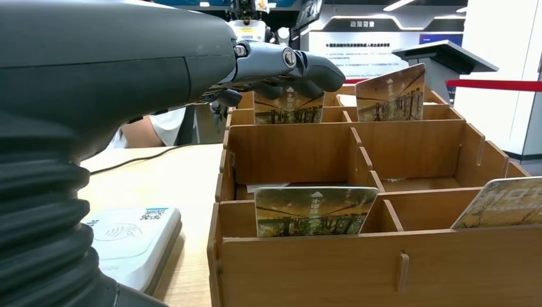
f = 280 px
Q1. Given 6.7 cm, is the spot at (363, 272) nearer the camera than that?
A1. no

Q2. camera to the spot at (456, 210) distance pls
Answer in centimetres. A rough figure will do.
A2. approximately 16 cm

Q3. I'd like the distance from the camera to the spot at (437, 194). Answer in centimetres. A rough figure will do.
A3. approximately 16 cm

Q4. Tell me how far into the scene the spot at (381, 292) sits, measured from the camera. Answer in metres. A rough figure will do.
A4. approximately 0.14 m

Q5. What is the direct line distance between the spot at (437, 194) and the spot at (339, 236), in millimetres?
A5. approximately 68 mm

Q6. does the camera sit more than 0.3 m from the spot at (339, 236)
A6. no

